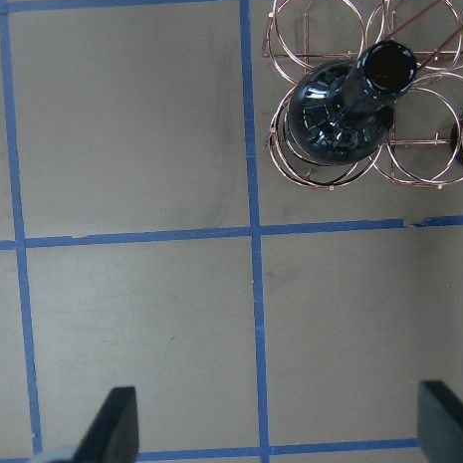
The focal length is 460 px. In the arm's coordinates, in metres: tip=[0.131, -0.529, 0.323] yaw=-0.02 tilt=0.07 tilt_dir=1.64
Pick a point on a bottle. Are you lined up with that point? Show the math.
Bottle: at (341, 112)
Going straight down, the gripper lands at: (255, 273)
Error right in the image ≈ 0.050 m
Error up in the image ≈ 0.123 m
Image right, in the arm's axes = (cos(yaw), sin(yaw)) = (cos(-0.02), sin(-0.02)) = (1.000, -0.020)
Image up, in the arm's axes = (-sin(yaw), cos(yaw)) = (0.020, 1.000)
Move = error right · image right + error up · image up = 0.050 · (1.000, -0.020) + 0.123 · (0.020, 1.000) = (0.052, 0.122) m
Goal = tip + move = (0.131, -0.529) + (0.052, 0.122) = (0.183, -0.407) m
Length of the move = √(0.052² + 0.122²) = 0.133 m
Lined up (within 0.02 m)? 0.133 ≥ 0.02, so no
